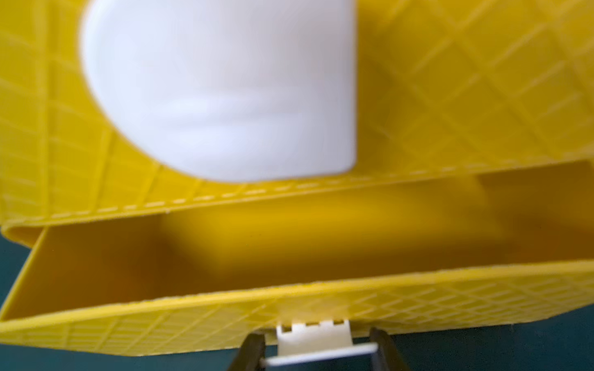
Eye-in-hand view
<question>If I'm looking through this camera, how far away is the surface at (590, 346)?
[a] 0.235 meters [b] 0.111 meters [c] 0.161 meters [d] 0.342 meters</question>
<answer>[b] 0.111 meters</answer>
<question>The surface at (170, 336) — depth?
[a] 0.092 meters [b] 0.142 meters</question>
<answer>[a] 0.092 meters</answer>
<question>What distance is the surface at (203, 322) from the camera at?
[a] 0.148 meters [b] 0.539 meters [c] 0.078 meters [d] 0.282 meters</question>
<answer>[c] 0.078 meters</answer>
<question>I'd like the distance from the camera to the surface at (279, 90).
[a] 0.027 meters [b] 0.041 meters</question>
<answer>[b] 0.041 meters</answer>
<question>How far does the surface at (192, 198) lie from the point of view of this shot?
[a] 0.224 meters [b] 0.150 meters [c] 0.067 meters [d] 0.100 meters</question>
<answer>[c] 0.067 meters</answer>
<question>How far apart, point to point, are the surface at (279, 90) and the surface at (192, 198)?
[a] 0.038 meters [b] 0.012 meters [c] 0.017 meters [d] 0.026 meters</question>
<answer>[a] 0.038 meters</answer>
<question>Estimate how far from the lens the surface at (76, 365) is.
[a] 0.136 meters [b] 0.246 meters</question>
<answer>[a] 0.136 meters</answer>
